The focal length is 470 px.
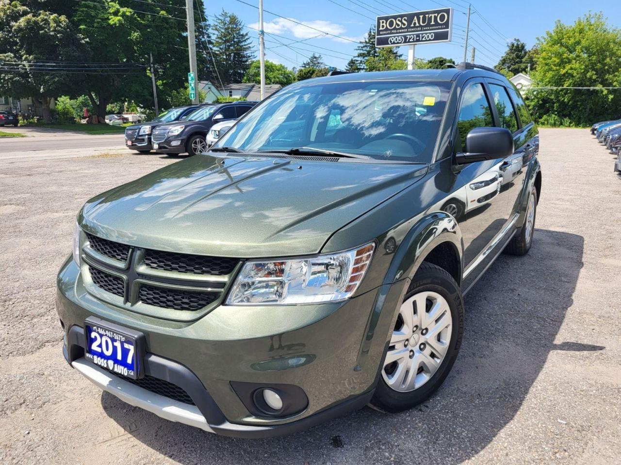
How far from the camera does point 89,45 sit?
3938 cm

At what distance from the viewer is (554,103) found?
47156mm

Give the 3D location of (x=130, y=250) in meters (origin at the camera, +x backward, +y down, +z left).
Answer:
(-1.97, 0.08, 0.75)

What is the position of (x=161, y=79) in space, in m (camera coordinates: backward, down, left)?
(-45.00, -14.62, 14.25)

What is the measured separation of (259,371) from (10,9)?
4692 centimetres

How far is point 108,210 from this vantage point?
2291mm

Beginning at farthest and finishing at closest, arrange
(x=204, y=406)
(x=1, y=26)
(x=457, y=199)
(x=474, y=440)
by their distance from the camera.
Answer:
(x=1, y=26) → (x=457, y=199) → (x=474, y=440) → (x=204, y=406)

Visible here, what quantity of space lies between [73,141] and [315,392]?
25722mm

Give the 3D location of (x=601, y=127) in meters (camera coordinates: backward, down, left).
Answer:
(-25.11, -5.62, -15.53)

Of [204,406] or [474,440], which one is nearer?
[204,406]

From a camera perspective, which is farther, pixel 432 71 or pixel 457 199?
pixel 432 71

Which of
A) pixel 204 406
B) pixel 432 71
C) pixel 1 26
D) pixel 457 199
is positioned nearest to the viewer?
pixel 204 406

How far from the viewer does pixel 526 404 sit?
2.46 meters

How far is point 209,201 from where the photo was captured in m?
2.18

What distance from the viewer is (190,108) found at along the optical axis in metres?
15.7

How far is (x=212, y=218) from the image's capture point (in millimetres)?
1987

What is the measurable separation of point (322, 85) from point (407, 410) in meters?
2.36

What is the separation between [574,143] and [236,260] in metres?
25.4

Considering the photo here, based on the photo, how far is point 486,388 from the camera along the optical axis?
2.59 meters

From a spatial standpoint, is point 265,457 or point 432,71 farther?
point 432,71

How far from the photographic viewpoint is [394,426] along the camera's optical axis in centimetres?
228

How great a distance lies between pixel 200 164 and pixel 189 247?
1.26 m

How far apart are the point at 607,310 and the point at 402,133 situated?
2293 mm
